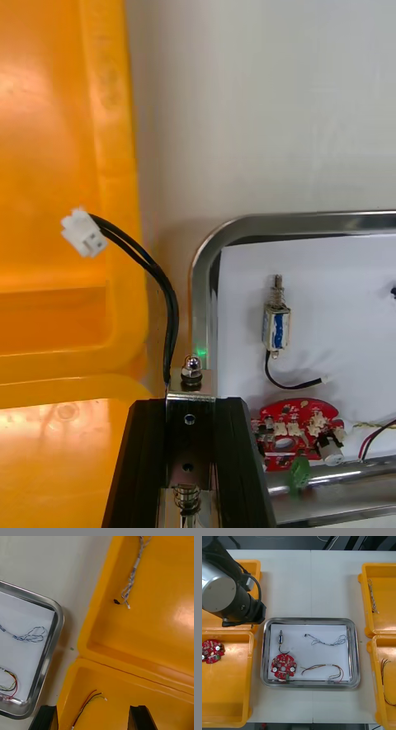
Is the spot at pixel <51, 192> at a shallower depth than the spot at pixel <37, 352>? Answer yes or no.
no
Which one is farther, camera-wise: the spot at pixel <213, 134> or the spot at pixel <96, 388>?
the spot at pixel <213, 134>
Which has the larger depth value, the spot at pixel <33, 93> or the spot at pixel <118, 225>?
the spot at pixel <33, 93>
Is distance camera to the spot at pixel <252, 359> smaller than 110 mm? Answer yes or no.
no
